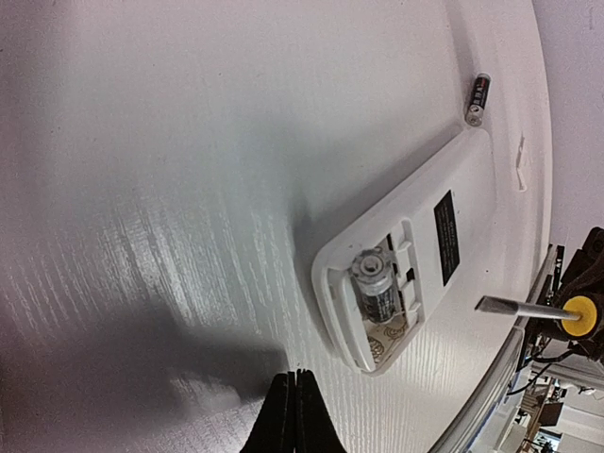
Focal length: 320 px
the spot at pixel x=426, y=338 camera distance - 16 centimeters
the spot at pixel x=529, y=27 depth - 33 centimeters
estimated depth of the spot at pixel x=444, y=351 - 18 centimeters
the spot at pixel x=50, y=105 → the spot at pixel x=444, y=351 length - 22 centimeters
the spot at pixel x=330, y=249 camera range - 10 centimeters
